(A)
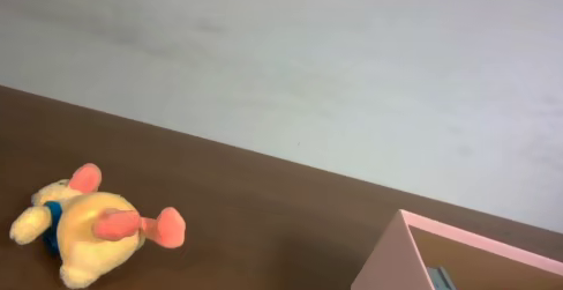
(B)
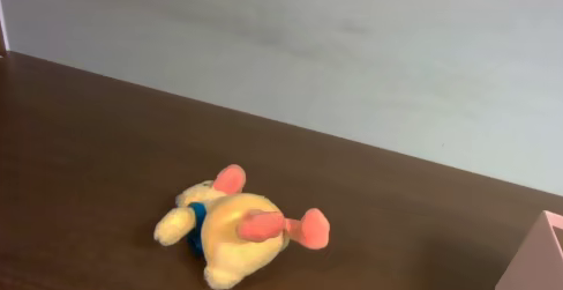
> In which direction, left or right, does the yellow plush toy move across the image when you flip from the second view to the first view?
Left.
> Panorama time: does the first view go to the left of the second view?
No.
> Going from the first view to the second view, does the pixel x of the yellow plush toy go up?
Yes.
